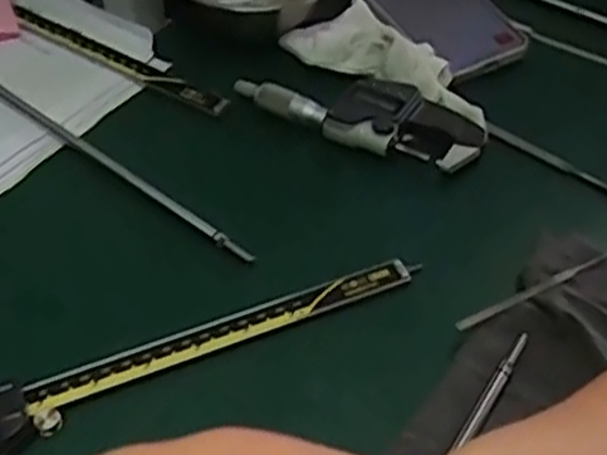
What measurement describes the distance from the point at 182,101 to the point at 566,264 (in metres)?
0.255

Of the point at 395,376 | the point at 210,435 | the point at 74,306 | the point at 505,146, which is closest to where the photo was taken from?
the point at 210,435

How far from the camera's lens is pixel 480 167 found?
1.612 feet

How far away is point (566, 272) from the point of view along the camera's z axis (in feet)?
1.398

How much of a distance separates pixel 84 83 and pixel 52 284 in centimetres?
15.0

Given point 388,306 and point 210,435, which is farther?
point 388,306

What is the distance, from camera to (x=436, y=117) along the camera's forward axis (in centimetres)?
50.1

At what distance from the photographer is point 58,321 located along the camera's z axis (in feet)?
1.469

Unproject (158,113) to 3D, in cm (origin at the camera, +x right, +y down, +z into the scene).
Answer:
(-9.1, -7.2, 52.0)

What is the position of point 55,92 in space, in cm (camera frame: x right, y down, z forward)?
(-16.0, -8.8, 53.7)

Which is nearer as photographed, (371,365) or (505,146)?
(371,365)

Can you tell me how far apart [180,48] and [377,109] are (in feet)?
0.538

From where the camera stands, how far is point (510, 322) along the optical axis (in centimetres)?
41.5

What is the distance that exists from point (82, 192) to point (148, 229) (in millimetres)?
47

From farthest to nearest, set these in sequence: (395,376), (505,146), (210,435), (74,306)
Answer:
(505,146)
(74,306)
(395,376)
(210,435)

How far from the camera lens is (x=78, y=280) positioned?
455 mm

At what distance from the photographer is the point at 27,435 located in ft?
1.239

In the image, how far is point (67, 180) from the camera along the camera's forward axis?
0.483 m

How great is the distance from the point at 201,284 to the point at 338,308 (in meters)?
0.076

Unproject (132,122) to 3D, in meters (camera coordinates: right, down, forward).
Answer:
(-0.106, -0.065, 0.515)

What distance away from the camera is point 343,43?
530 mm

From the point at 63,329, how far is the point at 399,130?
221 mm

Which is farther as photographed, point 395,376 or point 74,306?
point 74,306
